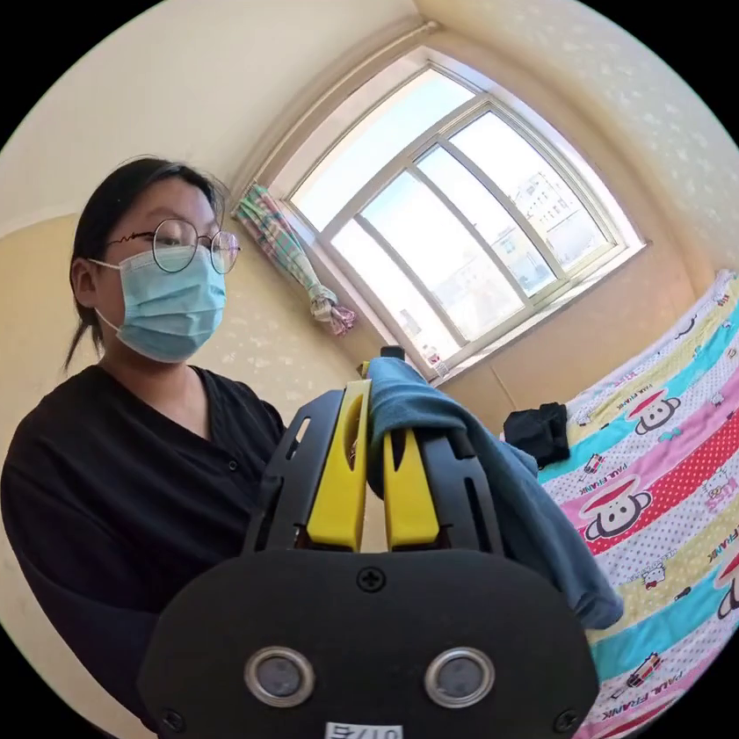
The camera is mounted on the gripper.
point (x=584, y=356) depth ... 1.1 m
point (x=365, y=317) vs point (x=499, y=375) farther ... point (x=365, y=317)
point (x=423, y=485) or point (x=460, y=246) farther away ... point (x=460, y=246)
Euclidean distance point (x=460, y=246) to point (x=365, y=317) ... 0.8 m
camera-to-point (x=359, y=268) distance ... 1.8 m
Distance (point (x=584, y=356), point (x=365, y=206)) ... 1.8 m
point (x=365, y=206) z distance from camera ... 1.7 m
